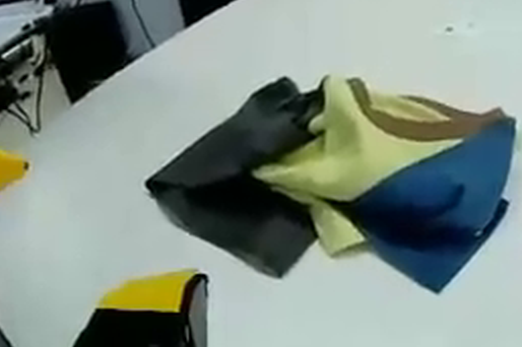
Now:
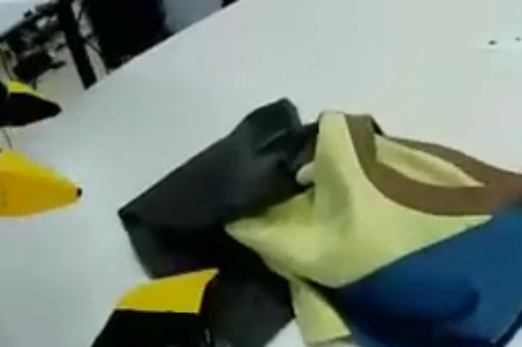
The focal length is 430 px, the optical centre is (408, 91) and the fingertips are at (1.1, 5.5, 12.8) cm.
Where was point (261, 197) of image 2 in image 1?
[281, 145]
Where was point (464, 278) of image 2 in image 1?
[450, 176]
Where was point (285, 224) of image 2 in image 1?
[302, 163]
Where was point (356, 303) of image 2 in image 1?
[368, 210]
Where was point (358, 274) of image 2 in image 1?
[368, 186]
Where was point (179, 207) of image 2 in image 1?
[206, 167]
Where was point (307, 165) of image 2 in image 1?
[317, 116]
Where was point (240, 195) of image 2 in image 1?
[265, 144]
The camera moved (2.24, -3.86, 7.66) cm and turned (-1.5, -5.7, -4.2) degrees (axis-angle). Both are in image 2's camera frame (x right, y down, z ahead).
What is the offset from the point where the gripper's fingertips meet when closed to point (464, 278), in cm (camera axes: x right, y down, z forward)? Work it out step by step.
Same point in image 1: (450, 176)
Lens distortion: too large to triangulate
Depth ≈ 19.4 cm
Right of the camera ≈ 2.7 cm
Down from the camera ≈ 9.1 cm
Offset = (right, down, depth) - fingertips = (2.7, 9.1, 19.4) - (1.1, 5.5, 12.8) = (1.6, 3.6, 6.6) cm
Between the fingers? no
